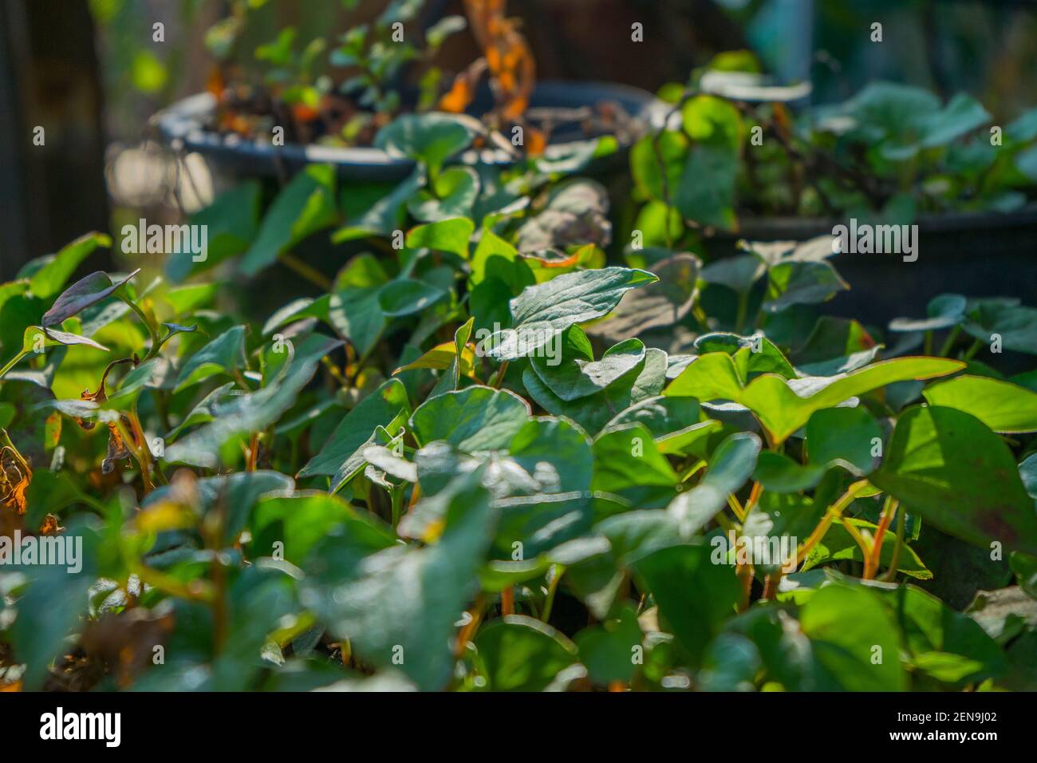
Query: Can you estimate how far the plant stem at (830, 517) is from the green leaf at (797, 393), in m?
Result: roughly 0.035 meters
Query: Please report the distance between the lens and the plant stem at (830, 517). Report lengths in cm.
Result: roughly 38.5 centimeters
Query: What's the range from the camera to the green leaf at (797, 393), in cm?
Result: roughly 38.7 centimeters
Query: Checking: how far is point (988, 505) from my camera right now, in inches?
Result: roughly 15.0 inches
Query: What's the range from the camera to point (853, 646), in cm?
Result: roughly 34.9 centimeters
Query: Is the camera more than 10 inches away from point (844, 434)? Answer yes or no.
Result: yes
